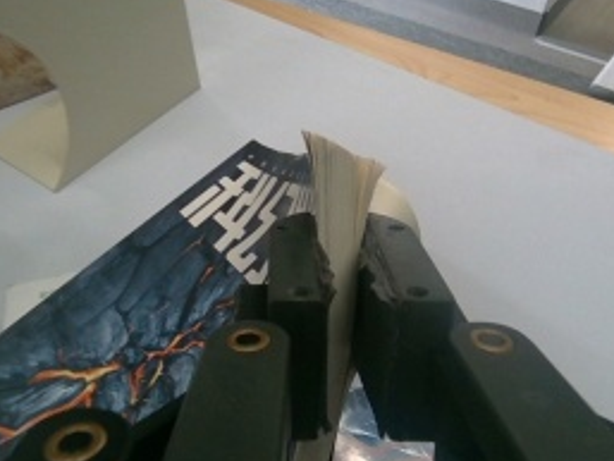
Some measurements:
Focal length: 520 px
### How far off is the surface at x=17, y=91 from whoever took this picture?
approx. 382 mm

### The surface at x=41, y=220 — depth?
approx. 305 mm

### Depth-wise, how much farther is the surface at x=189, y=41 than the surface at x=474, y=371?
approx. 292 mm

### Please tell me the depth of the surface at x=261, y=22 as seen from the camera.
approx. 455 mm

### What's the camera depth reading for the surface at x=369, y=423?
approx. 209 mm

